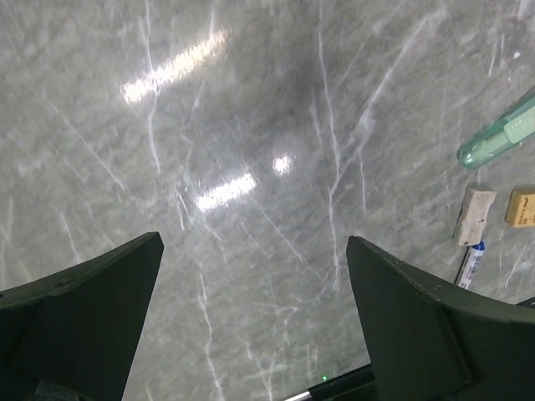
Measure the width of the tan eraser block at (480, 198) from the image.

23 mm

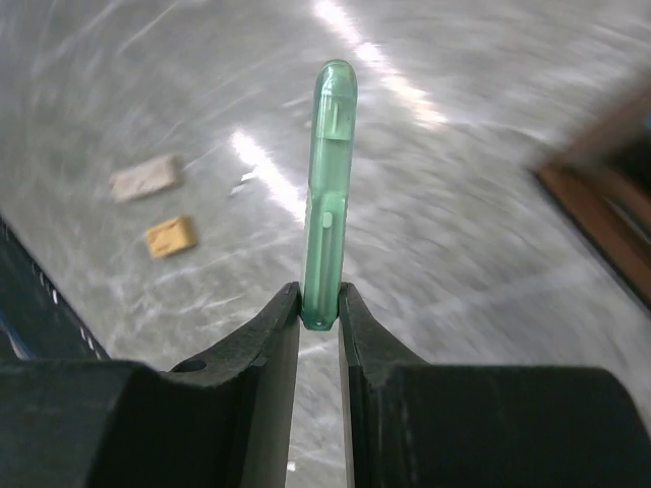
Measure the width of the tan-yellow squarish eraser block at (173, 236) from the image.

23 mm

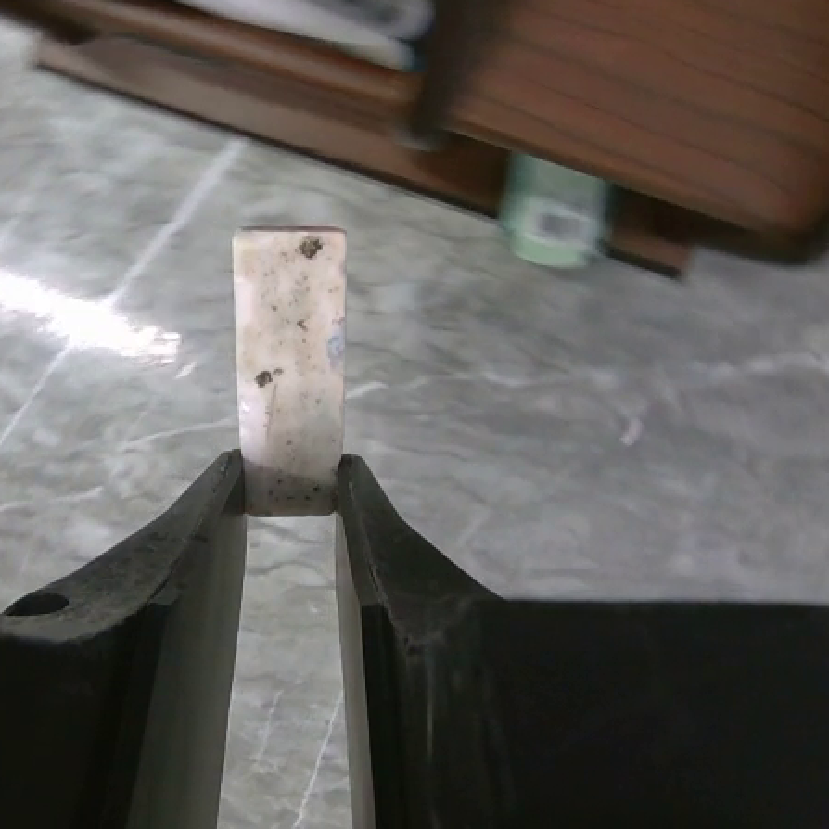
Measure the width of the tiny speckled white eraser at (288, 271) from the image.

20 mm

